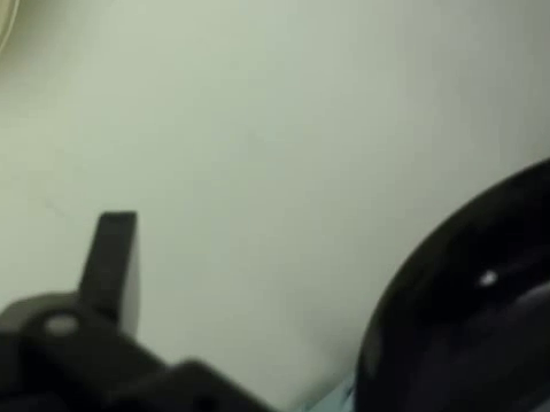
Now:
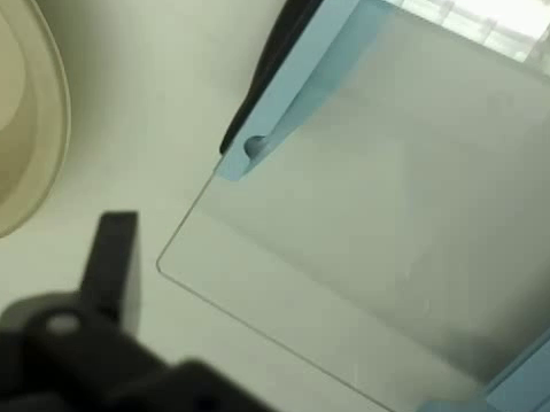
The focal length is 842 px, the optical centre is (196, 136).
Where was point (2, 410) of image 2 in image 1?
on the gripper
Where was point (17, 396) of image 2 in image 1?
on the gripper
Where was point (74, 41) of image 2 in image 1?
out of view
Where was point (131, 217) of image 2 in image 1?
on the gripper
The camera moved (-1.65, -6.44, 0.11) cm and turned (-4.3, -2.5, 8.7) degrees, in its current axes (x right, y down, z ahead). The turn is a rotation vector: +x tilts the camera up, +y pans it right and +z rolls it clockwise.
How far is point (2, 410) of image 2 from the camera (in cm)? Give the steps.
Same point in image 1: it moves with the camera, so can't triangulate
Estimated depth ≈ 11.2 cm
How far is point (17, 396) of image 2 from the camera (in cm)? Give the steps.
Same point in image 1: it moves with the camera, so can't triangulate
Estimated depth ≈ 11.2 cm
